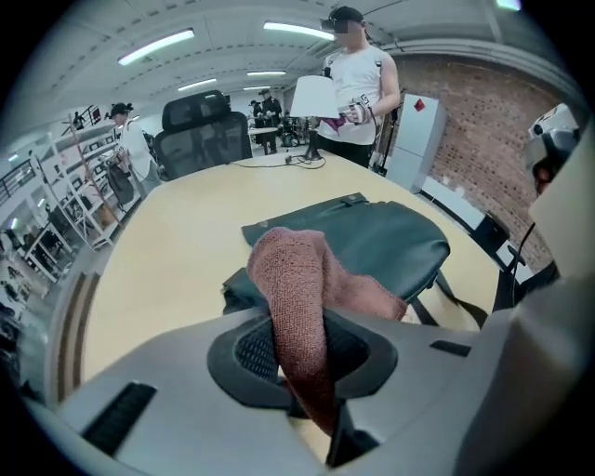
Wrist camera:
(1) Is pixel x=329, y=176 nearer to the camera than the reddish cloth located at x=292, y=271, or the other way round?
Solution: reddish cloth located at x=292, y=271
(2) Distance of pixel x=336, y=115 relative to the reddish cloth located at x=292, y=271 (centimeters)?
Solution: 68.0
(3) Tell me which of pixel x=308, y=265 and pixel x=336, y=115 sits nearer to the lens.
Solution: pixel x=308, y=265
